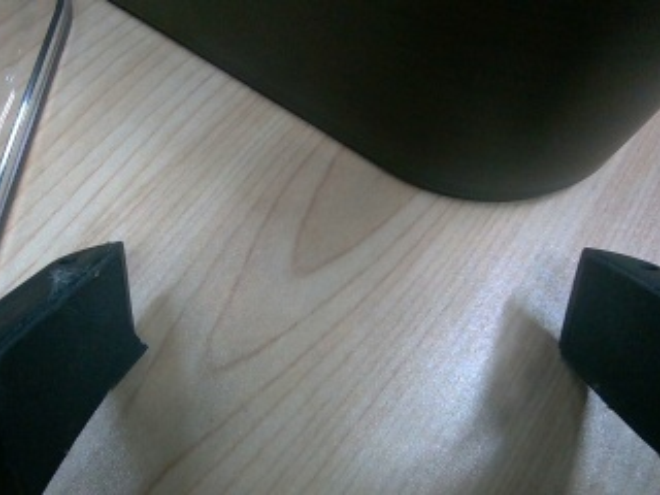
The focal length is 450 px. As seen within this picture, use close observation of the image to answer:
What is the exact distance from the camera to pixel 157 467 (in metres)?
0.083

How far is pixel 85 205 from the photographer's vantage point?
10.6 cm

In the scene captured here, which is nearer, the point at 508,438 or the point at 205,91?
the point at 508,438

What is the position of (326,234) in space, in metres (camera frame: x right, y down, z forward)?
(-0.001, -0.003, 0.106)

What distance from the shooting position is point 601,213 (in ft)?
0.370

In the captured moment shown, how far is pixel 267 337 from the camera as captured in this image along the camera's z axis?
3.75 inches

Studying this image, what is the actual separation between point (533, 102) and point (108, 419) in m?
0.100

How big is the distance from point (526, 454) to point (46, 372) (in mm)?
86

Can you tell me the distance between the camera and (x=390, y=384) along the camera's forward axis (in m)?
0.093

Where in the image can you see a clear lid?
(13, 155)

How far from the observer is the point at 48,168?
0.110 m

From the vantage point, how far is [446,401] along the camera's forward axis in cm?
9.2

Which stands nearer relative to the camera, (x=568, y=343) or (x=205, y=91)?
(x=568, y=343)

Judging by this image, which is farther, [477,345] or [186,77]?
[186,77]

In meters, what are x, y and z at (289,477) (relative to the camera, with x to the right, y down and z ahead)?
(-0.008, 0.044, 0.084)

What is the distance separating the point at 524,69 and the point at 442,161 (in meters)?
0.029

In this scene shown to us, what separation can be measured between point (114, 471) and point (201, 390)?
2.1 cm

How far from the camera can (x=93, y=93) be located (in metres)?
0.121
